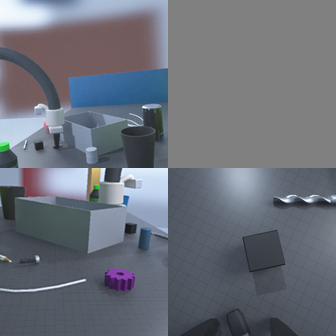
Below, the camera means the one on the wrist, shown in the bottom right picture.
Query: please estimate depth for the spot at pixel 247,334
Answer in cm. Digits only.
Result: 11.5
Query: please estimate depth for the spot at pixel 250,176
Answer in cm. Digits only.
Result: 13.8
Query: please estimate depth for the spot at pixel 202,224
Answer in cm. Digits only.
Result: 13.6
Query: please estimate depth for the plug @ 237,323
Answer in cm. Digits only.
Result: 11.4
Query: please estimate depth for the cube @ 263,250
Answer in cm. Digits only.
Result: 10.1
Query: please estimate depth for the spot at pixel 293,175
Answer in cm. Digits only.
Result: 13.5
